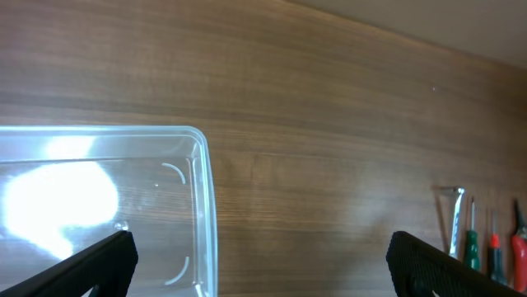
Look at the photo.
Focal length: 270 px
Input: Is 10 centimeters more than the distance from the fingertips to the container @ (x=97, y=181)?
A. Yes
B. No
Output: B. No
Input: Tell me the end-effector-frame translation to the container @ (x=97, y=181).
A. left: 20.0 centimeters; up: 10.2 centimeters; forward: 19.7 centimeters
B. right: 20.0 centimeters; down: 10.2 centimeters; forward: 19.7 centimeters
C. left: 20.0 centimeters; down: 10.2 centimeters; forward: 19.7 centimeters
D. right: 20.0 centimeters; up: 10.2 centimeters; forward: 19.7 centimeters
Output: C. left: 20.0 centimeters; down: 10.2 centimeters; forward: 19.7 centimeters
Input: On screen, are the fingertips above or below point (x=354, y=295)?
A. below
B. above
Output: B. above
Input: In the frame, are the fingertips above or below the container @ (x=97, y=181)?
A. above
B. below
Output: B. below
